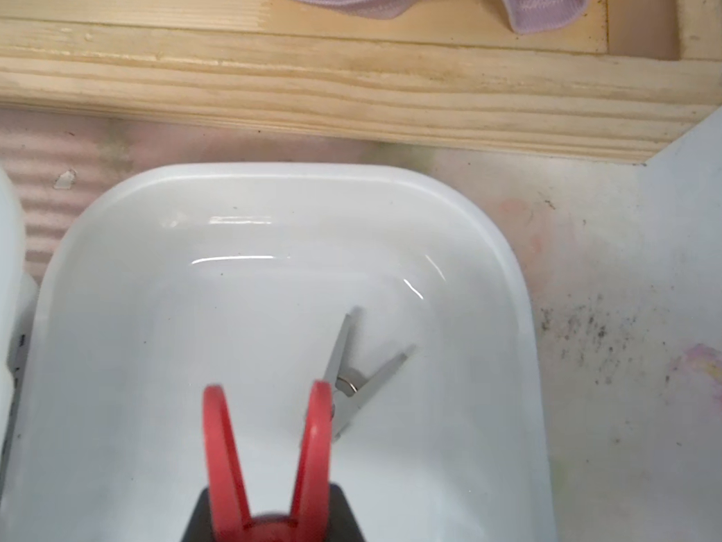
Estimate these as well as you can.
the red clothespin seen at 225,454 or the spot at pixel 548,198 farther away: The spot at pixel 548,198
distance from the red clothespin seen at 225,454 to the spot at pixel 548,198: 8 inches
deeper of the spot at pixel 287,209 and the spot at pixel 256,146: The spot at pixel 256,146
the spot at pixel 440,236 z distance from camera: 7 inches
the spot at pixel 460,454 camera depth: 8 inches
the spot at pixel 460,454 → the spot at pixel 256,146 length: 6 inches
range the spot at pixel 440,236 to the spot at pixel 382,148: 3 inches
